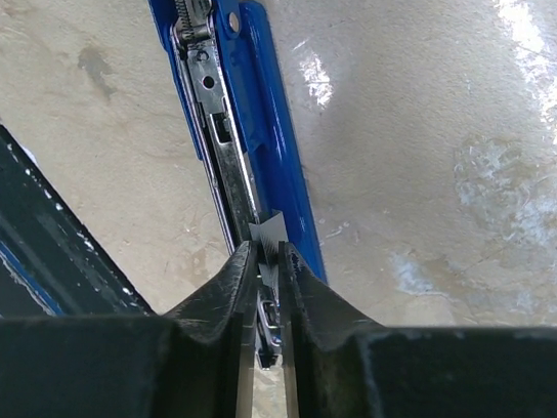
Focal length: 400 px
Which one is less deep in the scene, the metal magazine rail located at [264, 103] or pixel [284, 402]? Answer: The metal magazine rail located at [264, 103] is in front.
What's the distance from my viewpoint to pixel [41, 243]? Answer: It's about 8.9 inches away.
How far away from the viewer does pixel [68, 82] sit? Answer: I'd say 7.0 inches.
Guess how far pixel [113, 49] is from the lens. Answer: Roughly 6.4 inches from the viewpoint.
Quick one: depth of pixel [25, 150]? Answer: It's 8.0 inches away.
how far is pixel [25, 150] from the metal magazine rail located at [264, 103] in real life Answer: Somewhere around 5.5 inches.
